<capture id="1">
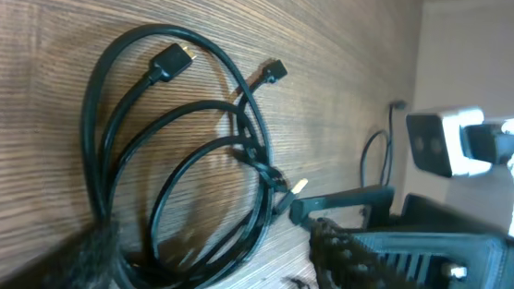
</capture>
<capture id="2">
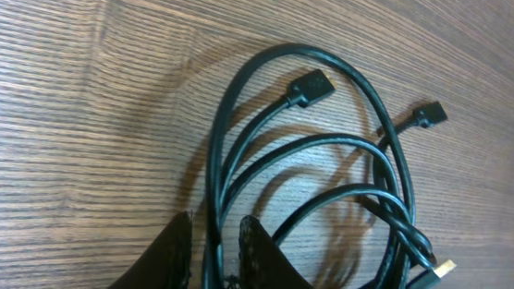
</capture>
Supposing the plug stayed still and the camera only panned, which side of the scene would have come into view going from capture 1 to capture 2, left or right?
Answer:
left
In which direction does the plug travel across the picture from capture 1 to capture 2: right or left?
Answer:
right
